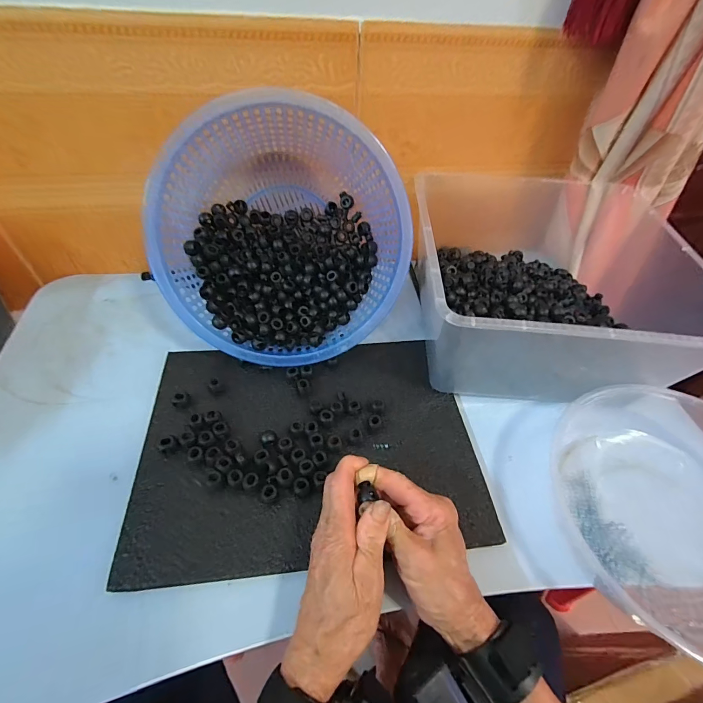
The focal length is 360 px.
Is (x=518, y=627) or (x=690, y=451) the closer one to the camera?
(x=690, y=451)

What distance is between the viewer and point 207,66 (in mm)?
380

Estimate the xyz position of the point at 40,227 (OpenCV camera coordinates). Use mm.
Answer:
(-413, -165, 481)

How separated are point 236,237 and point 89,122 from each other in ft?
0.629

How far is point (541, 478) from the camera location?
1.234 ft

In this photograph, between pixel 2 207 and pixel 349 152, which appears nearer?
pixel 349 152

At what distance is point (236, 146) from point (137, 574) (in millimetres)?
437

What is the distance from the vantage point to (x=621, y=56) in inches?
15.73

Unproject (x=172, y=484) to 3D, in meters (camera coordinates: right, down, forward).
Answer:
(-0.169, 0.125, 0.341)

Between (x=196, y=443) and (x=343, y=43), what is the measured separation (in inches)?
17.42

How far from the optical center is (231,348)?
0.409 metres

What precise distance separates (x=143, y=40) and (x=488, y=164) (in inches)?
16.69

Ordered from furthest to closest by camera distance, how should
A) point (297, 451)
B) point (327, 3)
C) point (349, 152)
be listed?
1. point (327, 3)
2. point (349, 152)
3. point (297, 451)

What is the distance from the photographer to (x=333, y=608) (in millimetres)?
246

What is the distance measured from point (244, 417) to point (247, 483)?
0.281 ft

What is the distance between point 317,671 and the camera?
0.234 m

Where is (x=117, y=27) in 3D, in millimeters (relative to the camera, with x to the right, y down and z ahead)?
(-224, -310, 346)

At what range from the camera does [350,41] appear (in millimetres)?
383

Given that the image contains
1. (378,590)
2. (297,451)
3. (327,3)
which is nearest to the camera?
(378,590)

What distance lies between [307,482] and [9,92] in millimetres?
500

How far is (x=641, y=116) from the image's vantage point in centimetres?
43.0

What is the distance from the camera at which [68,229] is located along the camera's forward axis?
1.610ft

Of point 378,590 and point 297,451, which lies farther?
point 297,451
